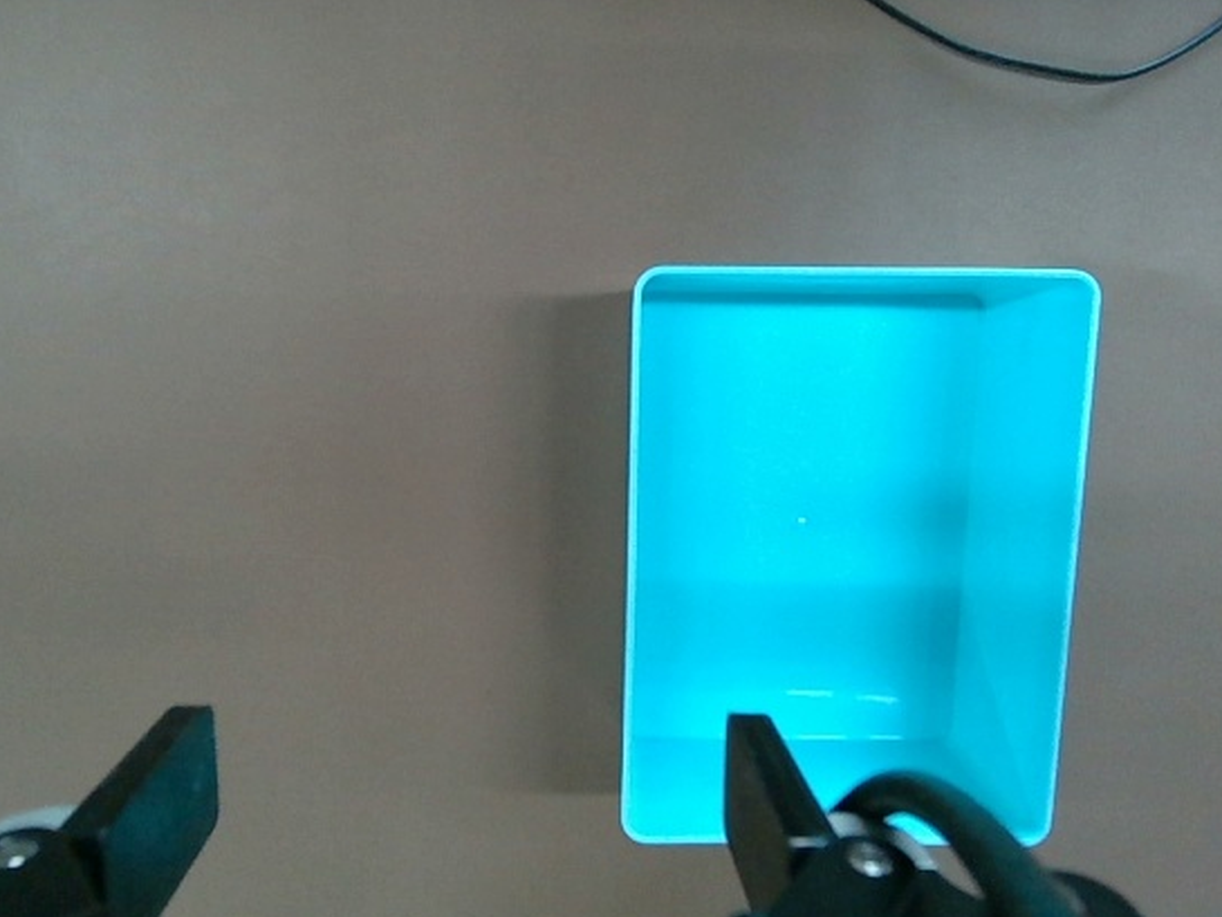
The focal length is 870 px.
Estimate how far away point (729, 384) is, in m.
0.551
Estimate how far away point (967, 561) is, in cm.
56.1
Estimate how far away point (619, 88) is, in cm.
53.0
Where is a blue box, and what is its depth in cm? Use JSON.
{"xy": [859, 438], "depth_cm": 55.4}
